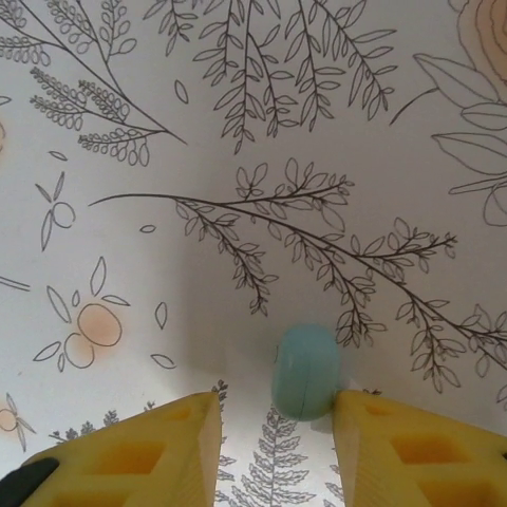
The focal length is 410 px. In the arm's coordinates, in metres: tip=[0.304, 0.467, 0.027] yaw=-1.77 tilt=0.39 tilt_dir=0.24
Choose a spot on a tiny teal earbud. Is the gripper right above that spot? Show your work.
Tiny teal earbud: at (306, 375)
Spot straight below the gripper: (279, 408)
Gap right in the image: about 0.005 m
Gap up in the image: about 0.008 m
Image right, in the arm's axes = (cos(yaw), sin(yaw)) = (cos(-1.77), sin(-1.77)) = (-0.198, -0.980)
Image up, in the arm's axes = (-sin(yaw), cos(yaw)) = (0.980, -0.198)
Move = gap right * image right + gap up * image up = 0.005 * (-0.198, -0.980) + 0.008 * (0.980, -0.198) = (0.007, -0.006) m
Target = tip + move = (0.304, 0.467) + (0.007, -0.006) = (0.311, 0.461) m
Distance to move = sqrt(0.007^2 + (-0.006)^2) = 0.009 m
Lined up (within 0.02 m)? 0.009 < 0.02, so yes
